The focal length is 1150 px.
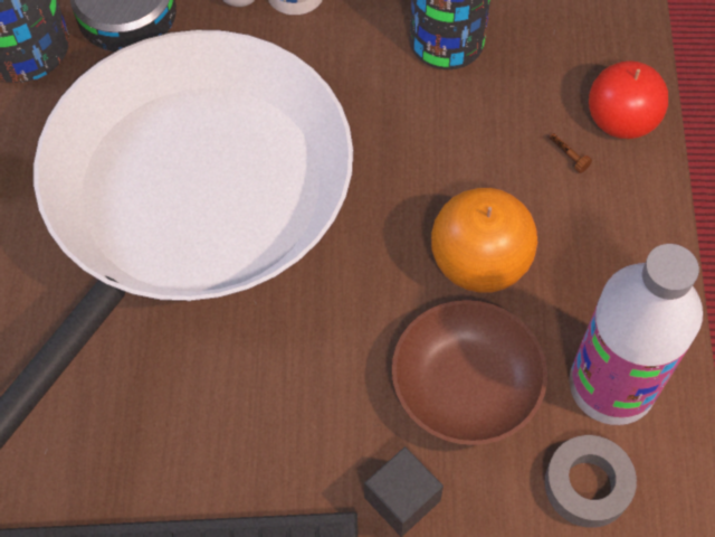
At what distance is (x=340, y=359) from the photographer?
839 millimetres

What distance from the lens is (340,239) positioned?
88.5 cm

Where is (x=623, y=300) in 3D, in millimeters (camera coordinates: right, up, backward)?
(162, -19, -697)

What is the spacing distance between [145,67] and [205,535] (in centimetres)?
38.1

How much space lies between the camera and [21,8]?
2.886ft

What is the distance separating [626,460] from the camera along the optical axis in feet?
2.568

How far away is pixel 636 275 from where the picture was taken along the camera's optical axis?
69.3 centimetres

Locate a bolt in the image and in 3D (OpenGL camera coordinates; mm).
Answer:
[572,154], at (170, 89, -907)

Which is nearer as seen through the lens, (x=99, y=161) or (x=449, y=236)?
(x=449, y=236)

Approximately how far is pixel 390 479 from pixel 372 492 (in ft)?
0.048

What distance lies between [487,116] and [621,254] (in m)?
0.159

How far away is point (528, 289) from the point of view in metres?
0.864

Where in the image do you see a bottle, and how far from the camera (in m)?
(637, 336), 0.697 m

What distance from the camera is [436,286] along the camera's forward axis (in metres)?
0.865

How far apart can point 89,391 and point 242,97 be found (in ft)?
0.894

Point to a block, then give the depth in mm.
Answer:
(403, 491), 754 mm

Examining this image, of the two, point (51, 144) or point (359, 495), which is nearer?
point (359, 495)

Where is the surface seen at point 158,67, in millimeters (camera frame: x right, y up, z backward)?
(-161, 162, -930)

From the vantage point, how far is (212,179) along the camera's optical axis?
906 mm

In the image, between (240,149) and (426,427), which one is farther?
(240,149)
